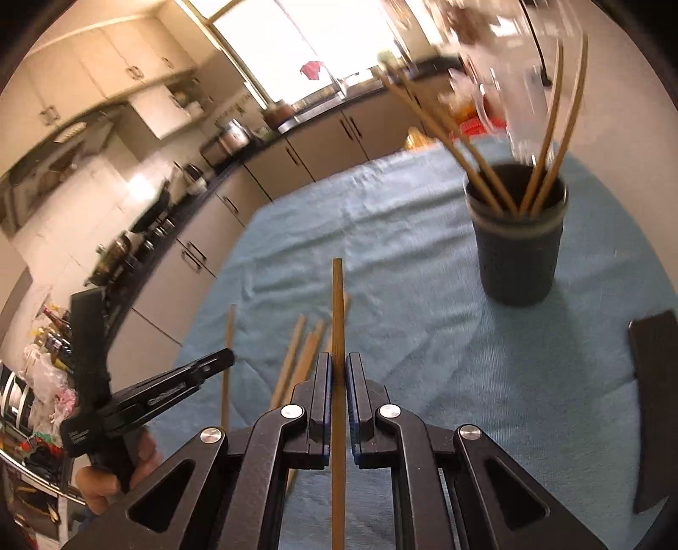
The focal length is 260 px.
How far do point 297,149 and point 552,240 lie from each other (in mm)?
1508

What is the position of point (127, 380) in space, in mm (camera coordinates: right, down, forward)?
(-773, 330, 707)

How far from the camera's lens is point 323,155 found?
1.36 meters

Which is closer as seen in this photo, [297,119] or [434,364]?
[434,364]

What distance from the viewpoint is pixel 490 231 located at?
5.70 inches

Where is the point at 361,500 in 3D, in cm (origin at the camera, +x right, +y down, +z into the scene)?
(2.0, 15.5, 14.8)

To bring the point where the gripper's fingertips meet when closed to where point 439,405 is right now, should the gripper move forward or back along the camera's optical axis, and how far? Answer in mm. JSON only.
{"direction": "forward", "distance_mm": 43}

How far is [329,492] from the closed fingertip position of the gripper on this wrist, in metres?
0.13

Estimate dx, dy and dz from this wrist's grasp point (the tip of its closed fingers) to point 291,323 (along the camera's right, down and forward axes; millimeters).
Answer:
(-52, -1, 179)

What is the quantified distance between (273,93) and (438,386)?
7.253 feet

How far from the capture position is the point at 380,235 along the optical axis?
0.33m

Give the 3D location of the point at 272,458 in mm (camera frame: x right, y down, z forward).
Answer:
(-16, 42, 55)

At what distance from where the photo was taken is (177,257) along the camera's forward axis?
3.321 ft

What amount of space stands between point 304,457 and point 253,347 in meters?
0.27

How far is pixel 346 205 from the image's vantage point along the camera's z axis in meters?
0.43

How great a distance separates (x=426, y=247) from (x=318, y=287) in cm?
14.0

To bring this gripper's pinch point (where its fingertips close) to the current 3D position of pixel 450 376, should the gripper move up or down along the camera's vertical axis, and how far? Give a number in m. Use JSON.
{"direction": "down", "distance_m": 0.029}

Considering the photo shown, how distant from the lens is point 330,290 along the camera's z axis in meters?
0.31

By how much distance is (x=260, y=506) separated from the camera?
39mm

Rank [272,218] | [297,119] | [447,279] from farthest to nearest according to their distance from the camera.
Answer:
1. [297,119]
2. [272,218]
3. [447,279]

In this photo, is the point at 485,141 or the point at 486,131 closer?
the point at 485,141

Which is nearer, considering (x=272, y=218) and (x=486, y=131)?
(x=272, y=218)

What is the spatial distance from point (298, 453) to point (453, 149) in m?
0.19

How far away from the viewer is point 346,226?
1.261 ft

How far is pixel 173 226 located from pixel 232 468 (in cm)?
133.1

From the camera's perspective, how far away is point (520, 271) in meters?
0.15

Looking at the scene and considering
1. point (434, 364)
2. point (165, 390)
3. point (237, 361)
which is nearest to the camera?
point (165, 390)
